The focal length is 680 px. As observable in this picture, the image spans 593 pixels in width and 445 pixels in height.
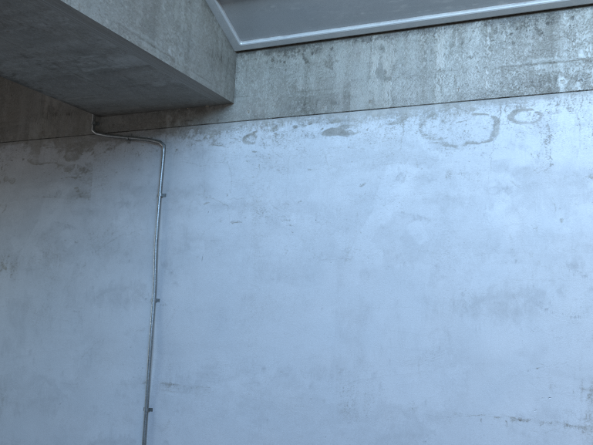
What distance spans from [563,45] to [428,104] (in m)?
0.78

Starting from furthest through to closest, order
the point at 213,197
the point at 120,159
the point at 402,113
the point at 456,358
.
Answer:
the point at 120,159 > the point at 213,197 > the point at 402,113 > the point at 456,358

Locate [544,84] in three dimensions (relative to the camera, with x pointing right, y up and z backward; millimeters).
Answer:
(1344, 749, -3677)

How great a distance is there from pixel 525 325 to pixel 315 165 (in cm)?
154

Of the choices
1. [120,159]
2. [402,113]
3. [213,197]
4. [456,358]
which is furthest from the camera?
[120,159]

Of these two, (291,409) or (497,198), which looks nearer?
(497,198)

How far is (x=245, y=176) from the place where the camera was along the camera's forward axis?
14.3 feet

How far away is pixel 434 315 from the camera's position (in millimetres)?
3752

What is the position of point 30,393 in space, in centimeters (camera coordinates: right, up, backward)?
(-186, -120, -485)

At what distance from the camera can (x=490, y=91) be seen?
12.4 ft

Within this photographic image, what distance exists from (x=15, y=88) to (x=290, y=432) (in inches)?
132

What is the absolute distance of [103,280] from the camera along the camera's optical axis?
4.72 metres

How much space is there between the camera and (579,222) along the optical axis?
3.51m

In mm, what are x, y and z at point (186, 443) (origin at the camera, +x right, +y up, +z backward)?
(-687, -1376, -4283)

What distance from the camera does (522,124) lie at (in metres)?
3.70

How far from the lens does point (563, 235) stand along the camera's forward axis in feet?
11.6

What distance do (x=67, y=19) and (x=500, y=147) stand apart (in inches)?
91.1

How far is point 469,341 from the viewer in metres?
3.66

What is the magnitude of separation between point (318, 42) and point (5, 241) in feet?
9.06

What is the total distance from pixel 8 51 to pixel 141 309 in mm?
1790

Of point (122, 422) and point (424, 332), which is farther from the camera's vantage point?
point (122, 422)

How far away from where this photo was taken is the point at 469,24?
3.89 m
